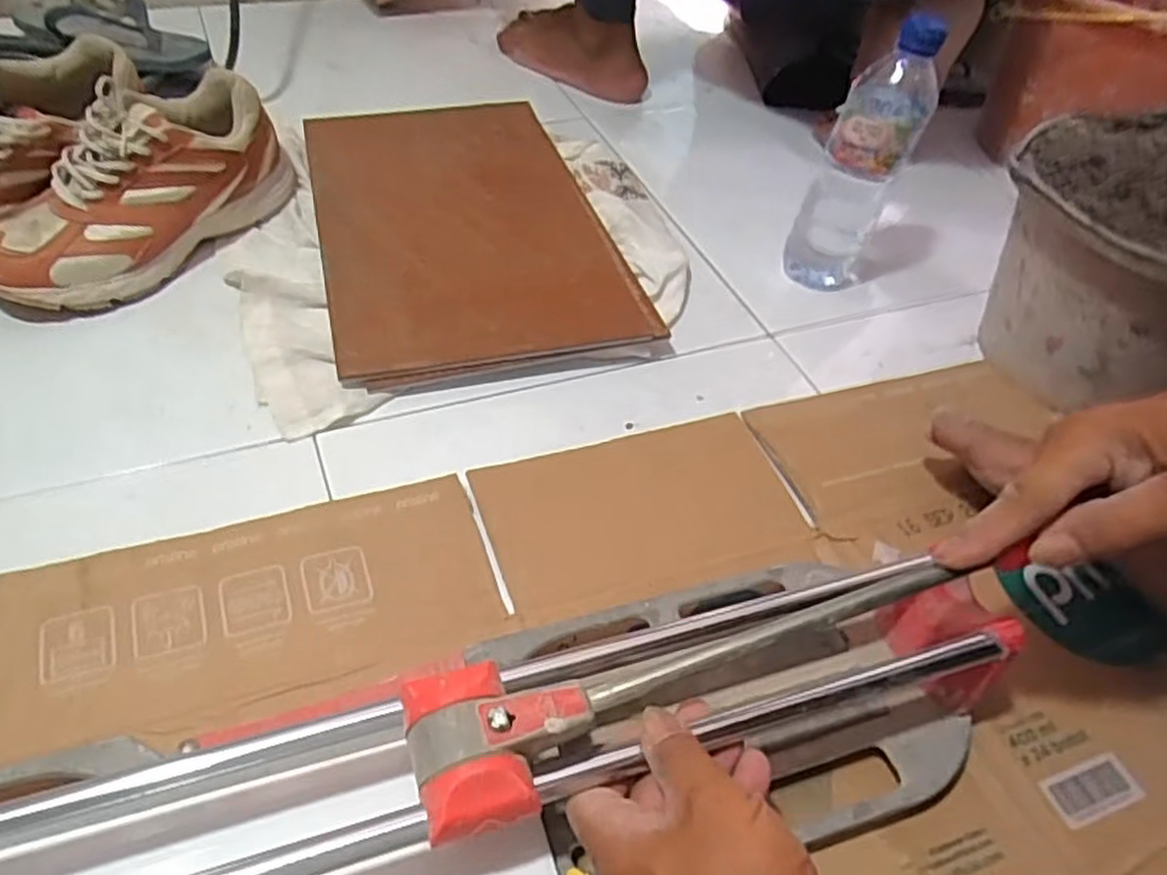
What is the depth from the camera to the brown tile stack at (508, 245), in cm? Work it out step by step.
Opposite edges: (338, 375), (669, 327)
Real size across the view ≈ 31.8 cm
Size in the image = √((669 − 338)² + (375 − 327)²) = 334 px
Focal length ≈ 770 px
Distance = focal length × real size / size in the image = 770 × 31.8 / 334 = 73.3 cm
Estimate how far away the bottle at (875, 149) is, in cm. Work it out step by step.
Opposite edges: (934, 13), (804, 287)
Real size across the view ≈ 26.0 cm
Size in the image = √((934 − 804)² + (287 − 13)²) = 303 px
Distance = focal length × real size / size in the image = 770 × 26.0 / 303 = 66.1 cm
